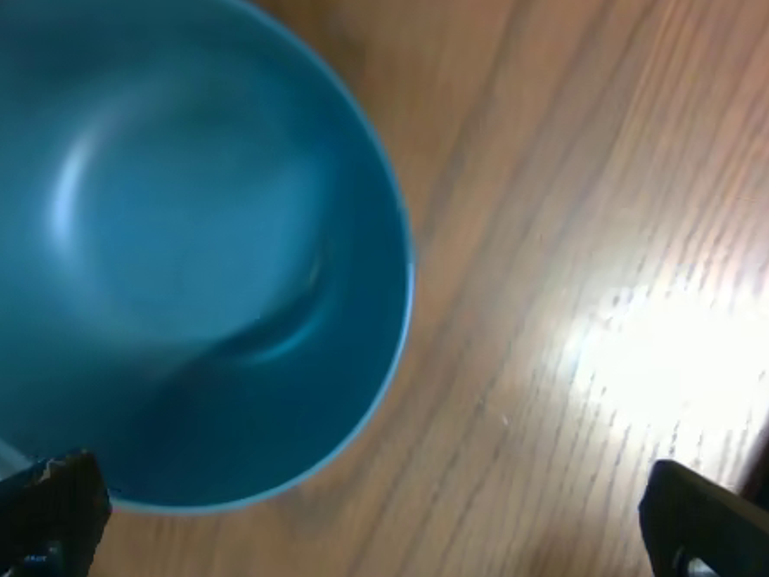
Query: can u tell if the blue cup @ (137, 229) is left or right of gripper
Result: I'm going with left.
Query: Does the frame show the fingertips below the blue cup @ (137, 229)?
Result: Yes.
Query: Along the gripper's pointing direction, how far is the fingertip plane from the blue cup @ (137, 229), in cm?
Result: 15.0 cm in the pointing direction.
